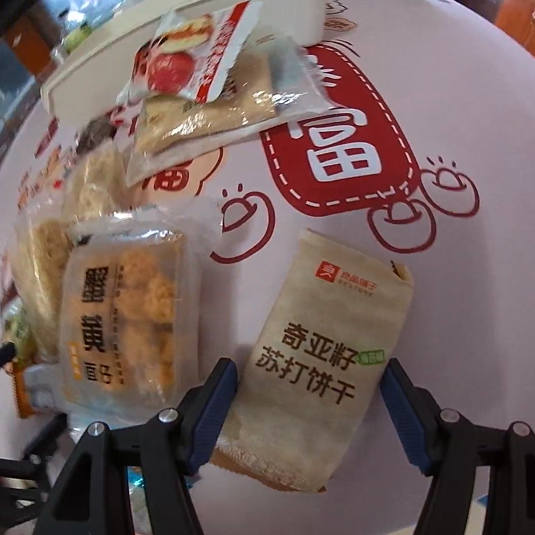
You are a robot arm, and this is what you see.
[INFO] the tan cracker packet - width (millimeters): 57
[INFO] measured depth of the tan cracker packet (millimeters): 111
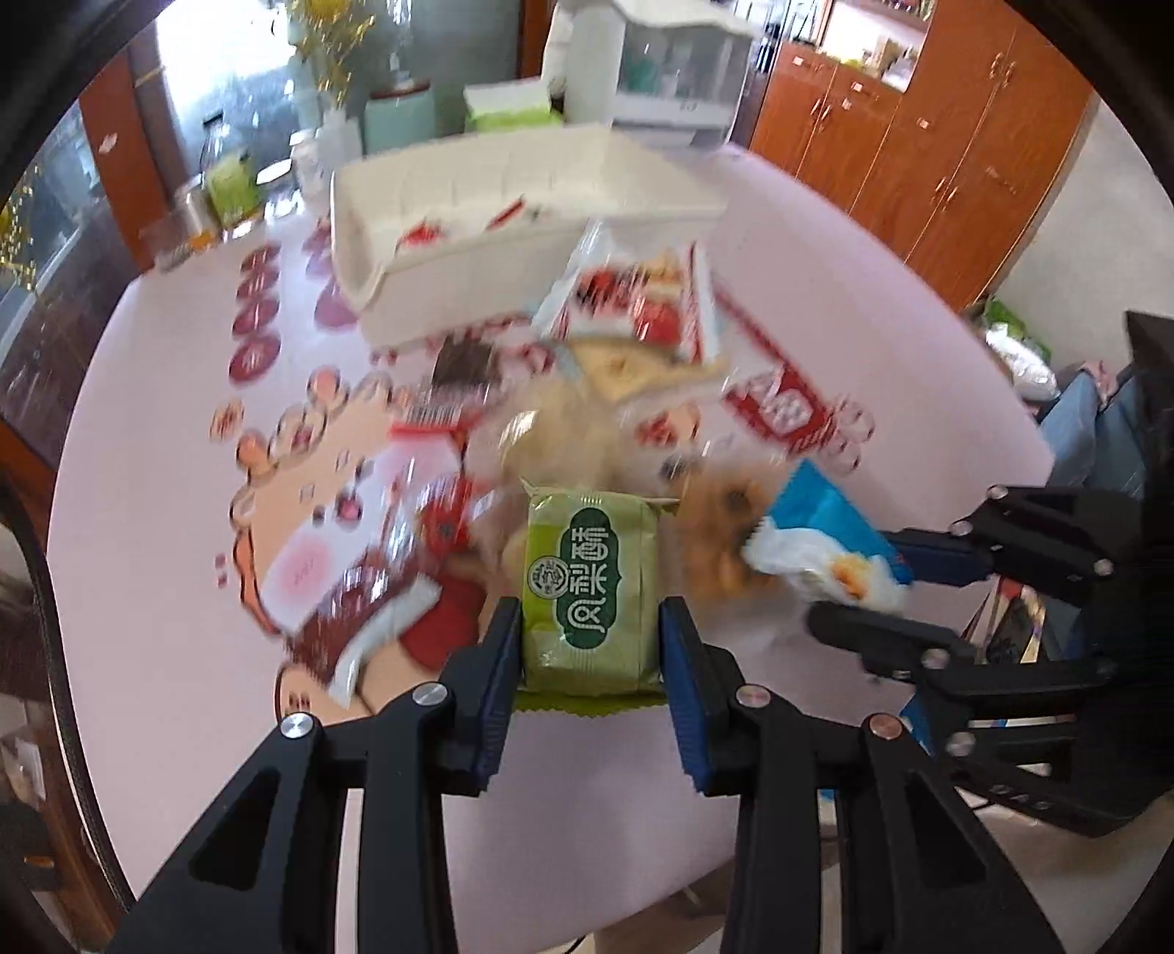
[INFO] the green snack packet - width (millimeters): 36
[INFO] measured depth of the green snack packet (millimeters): 115
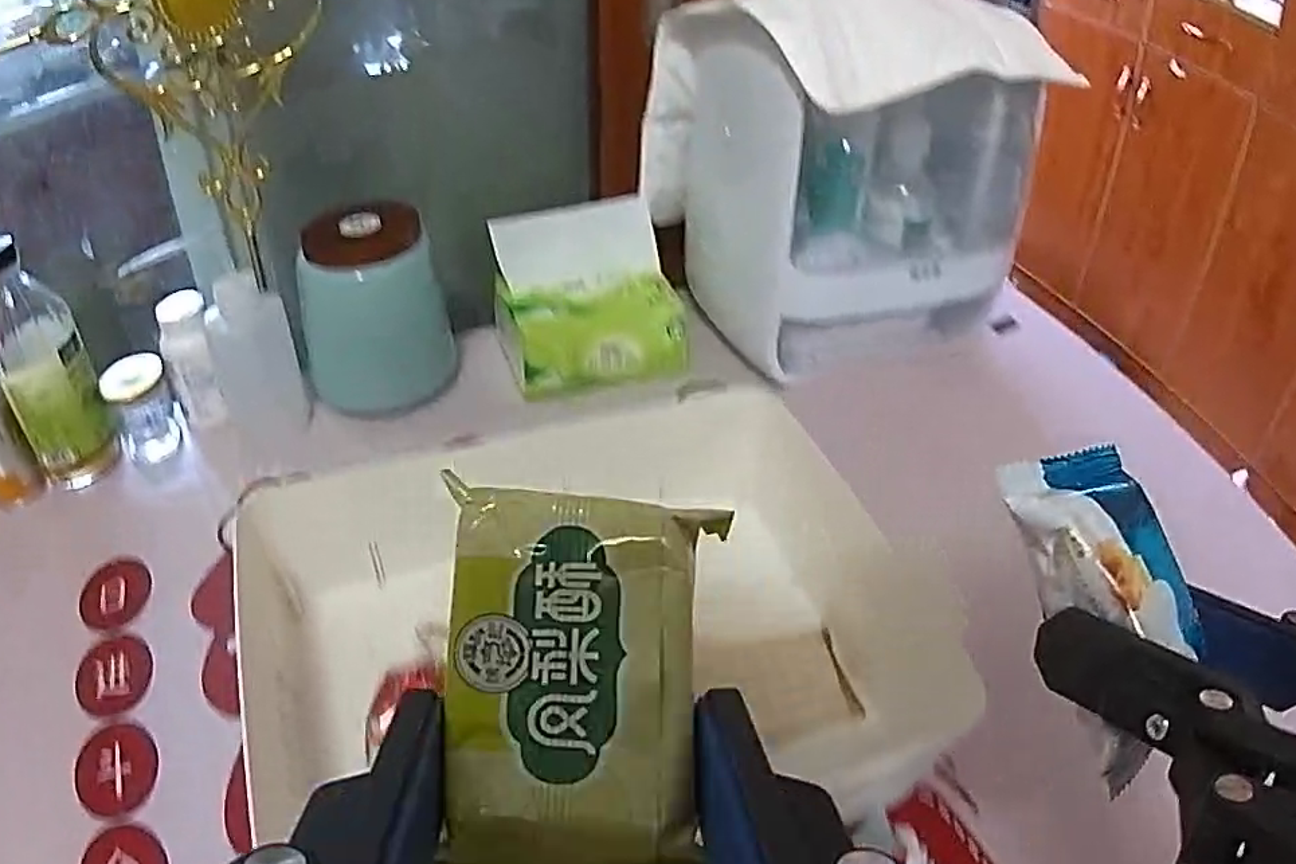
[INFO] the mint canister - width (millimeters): 103
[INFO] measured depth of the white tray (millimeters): 368
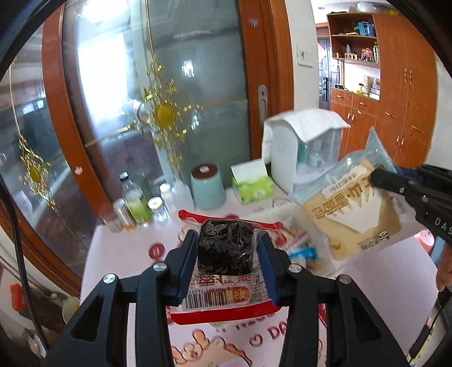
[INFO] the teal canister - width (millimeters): 105
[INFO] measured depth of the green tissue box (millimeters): 590
